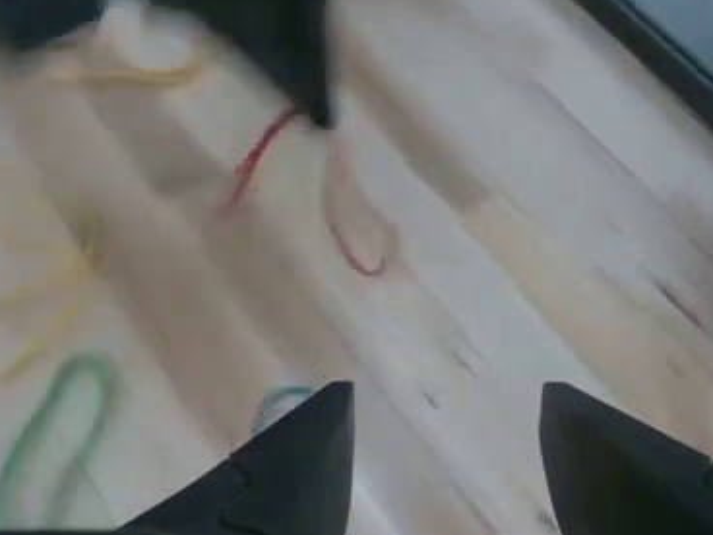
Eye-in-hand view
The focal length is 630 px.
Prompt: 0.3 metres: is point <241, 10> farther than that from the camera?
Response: No.

